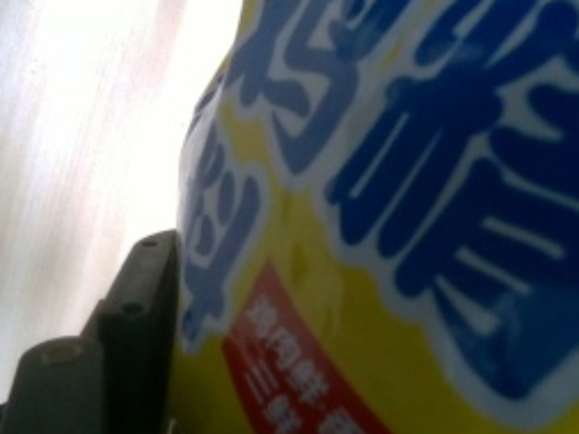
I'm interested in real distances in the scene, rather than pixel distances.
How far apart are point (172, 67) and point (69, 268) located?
3.92 inches

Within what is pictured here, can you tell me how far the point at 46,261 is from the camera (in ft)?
0.623

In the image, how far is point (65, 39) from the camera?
0.567ft

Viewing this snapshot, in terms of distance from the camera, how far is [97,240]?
0.210 m

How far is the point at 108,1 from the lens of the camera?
18.4cm

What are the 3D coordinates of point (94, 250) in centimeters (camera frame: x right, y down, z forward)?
(-8.5, 1.4, 21.0)

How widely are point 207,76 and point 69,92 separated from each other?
3.04 inches

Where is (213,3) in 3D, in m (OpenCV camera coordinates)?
(-0.036, -0.100, 0.232)

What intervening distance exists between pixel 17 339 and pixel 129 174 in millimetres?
83

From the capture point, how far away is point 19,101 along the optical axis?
0.537 ft

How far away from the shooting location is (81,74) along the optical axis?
0.596 feet

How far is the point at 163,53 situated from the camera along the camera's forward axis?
0.214 m

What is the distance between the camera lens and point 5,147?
16.4 centimetres

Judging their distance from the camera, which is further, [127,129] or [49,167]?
[127,129]

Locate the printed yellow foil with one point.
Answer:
[484, 247]

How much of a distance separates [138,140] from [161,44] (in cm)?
4.2
